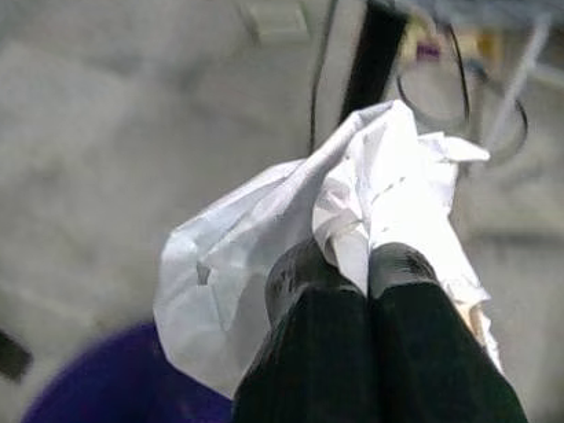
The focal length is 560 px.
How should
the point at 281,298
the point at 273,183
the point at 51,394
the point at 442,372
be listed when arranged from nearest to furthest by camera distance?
the point at 442,372, the point at 281,298, the point at 273,183, the point at 51,394

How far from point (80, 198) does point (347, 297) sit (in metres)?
0.828

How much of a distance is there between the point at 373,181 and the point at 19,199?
832mm

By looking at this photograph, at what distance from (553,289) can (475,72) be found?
0.403 meters

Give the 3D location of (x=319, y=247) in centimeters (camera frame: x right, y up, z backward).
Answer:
(0.6, -0.6, -8.9)

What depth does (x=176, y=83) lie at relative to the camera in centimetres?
93.5

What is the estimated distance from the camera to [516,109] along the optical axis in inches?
36.94

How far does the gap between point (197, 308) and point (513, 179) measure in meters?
0.864

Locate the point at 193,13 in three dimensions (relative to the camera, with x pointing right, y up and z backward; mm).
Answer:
(-155, 348, -1008)

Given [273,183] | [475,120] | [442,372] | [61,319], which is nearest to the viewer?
[442,372]

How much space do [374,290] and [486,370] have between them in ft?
0.066

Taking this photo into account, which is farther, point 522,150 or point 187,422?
point 522,150

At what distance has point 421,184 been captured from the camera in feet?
0.386

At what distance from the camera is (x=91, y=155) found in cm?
86.8

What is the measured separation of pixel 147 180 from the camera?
85.4 centimetres

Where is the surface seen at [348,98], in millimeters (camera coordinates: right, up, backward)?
(59, 99, -497)

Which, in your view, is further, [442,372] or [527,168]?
[527,168]

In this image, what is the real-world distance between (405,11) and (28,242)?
0.701 metres

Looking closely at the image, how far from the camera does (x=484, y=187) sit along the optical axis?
86.5cm

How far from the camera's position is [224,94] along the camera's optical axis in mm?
930

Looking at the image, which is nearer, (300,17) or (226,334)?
(226,334)

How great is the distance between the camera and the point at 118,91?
36.19 inches

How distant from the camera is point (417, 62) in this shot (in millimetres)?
987
